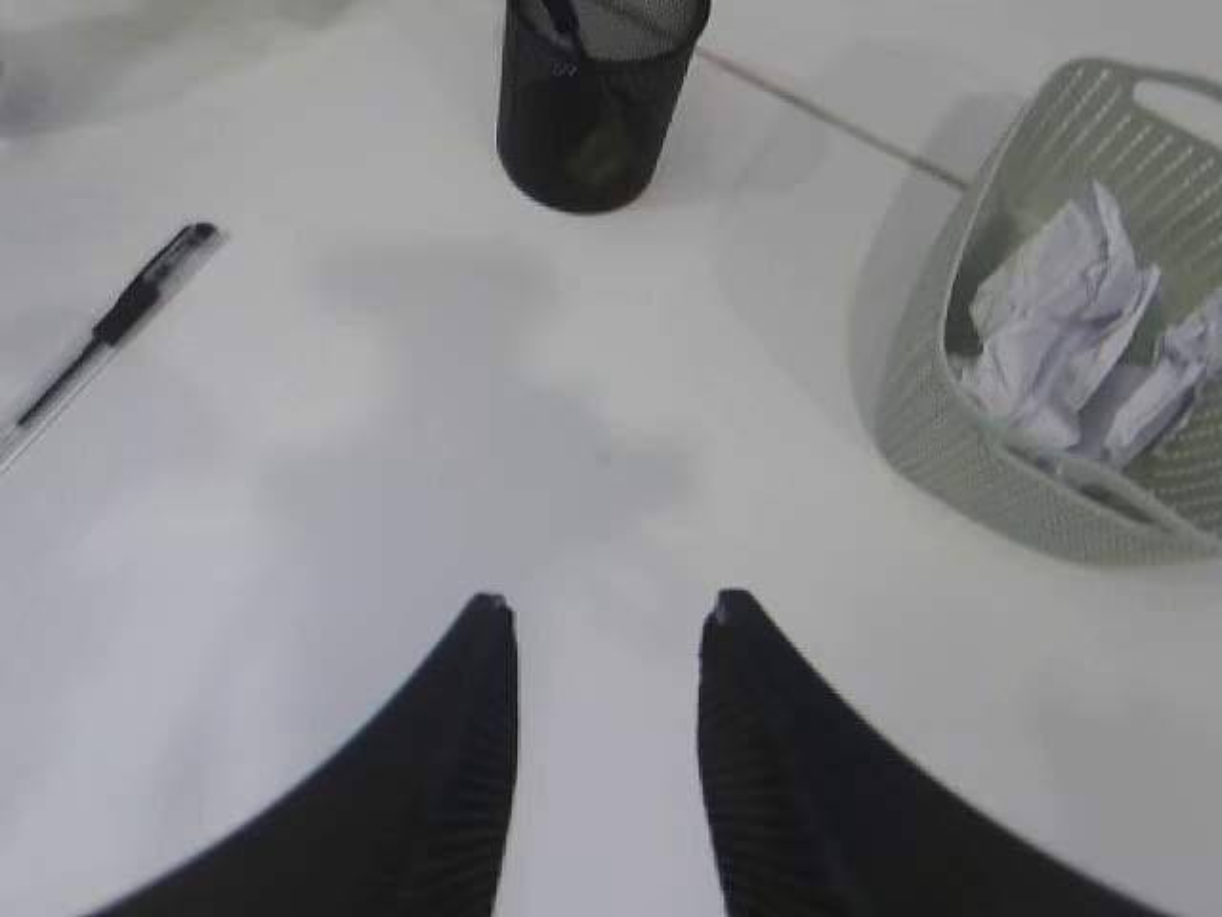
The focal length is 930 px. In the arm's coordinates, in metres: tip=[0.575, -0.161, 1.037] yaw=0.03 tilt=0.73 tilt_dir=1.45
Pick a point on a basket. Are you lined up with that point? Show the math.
Basket: at (1079, 511)
Where the gripper would land if lowered straight down: (508, 677)
Gap right in the image ~ 0.205 m
Gap up in the image ~ 0.057 m
Image right, in the arm's axes = (cos(yaw), sin(yaw)) = (cos(0.03), sin(0.03)) = (1.000, 0.030)
Image up, in the arm's axes = (-sin(yaw), cos(yaw)) = (-0.030, 1.000)
Move = gap right * image right + gap up * image up = 0.205 * (1.000, 0.030) + 0.057 * (-0.030, 1.000) = (0.203, 0.063) m
New position = tip + move = (0.575, -0.161) + (0.203, 0.063) = (0.778, -0.098) m
Distance to move = sqrt(0.203**2 + 0.063**2) = 0.213 m
Lined up (within 0.02 m)? 0.213 >= 0.02, so no
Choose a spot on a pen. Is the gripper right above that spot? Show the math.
Pen: at (163, 276)
Where the gripper would land if lowered straight down: (508, 677)
Gap right in the image ~ -0.148 m
Gap up in the image ~ 0.168 m
Image right, in the arm's axes = (cos(yaw), sin(yaw)) = (cos(0.03), sin(0.03)) = (1.000, 0.030)
Image up, in the arm's axes = (-sin(yaw), cos(yaw)) = (-0.030, 1.000)
Move = gap right * image right + gap up * image up = -0.148 * (1.000, 0.030) + 0.168 * (-0.030, 1.000) = (-0.153, 0.164) m
New position = tip + move = (0.575, -0.161) + (-0.153, 0.164) = (0.422, 0.003) m
Distance to move = sqrt((-0.153)**2 + 0.164**2) = 0.224 m
Lined up (within 0.02 m)? 0.224 >= 0.02, so no
